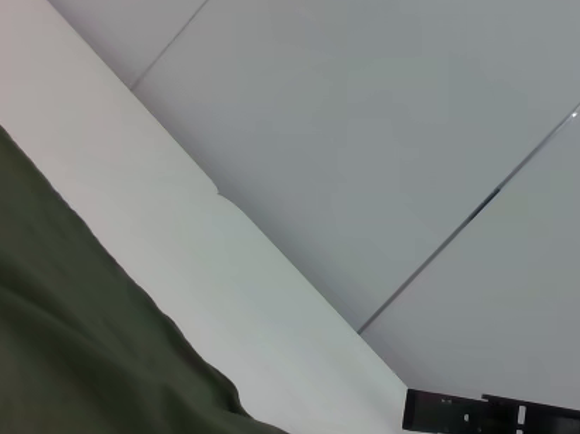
> Based on this photo, what's the distance between pixel x=398, y=42 and pixel x=390, y=89, in inches?
1.9
> What distance is pixel x=10, y=219 from the camera at, in inches?
19.2
> Checking: how far is pixel x=563, y=20 from my camera right now, in inches?
33.0
> Taking depth into account, what's the distance between pixel x=227, y=112 and pixel x=100, y=138, in inches?
9.4
> Relative to the camera, is pixel x=390, y=89 nearer than pixel x=216, y=355? Write 1 for yes and 0 for no.
0
> I need to know which is nearer the camera, pixel x=227, y=112 or pixel x=100, y=138.
pixel x=100, y=138
> Camera distance of pixel x=398, y=42, in inches?
35.4
> What is the Euclidean distance between pixel x=216, y=355 and pixel x=563, y=20, in inches?
20.2
